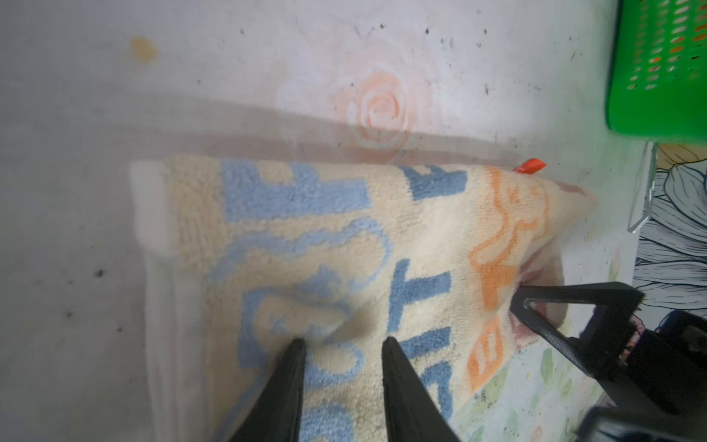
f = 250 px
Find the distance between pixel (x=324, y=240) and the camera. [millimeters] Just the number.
88
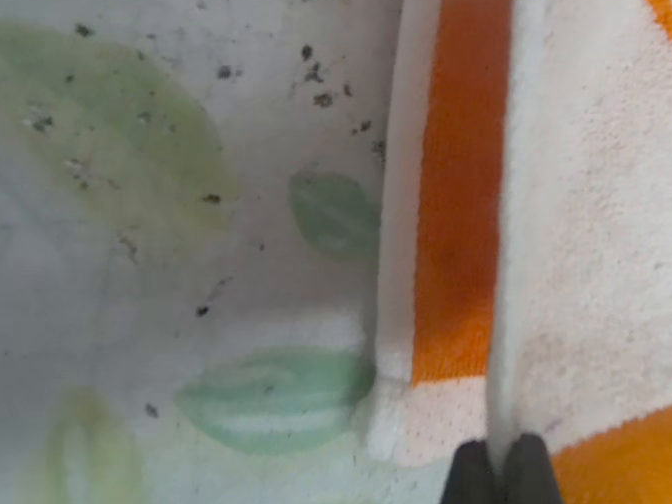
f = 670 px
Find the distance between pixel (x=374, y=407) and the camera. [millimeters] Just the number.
140
